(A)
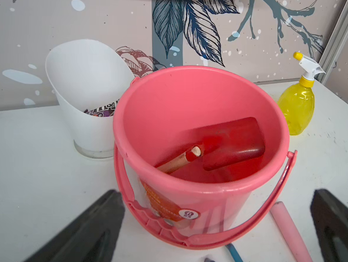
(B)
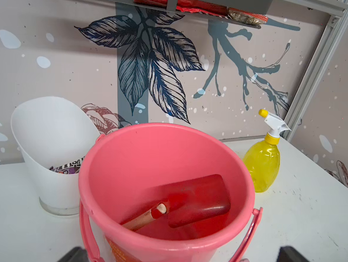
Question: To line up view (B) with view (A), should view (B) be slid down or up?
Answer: up

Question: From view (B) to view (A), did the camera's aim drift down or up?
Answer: down

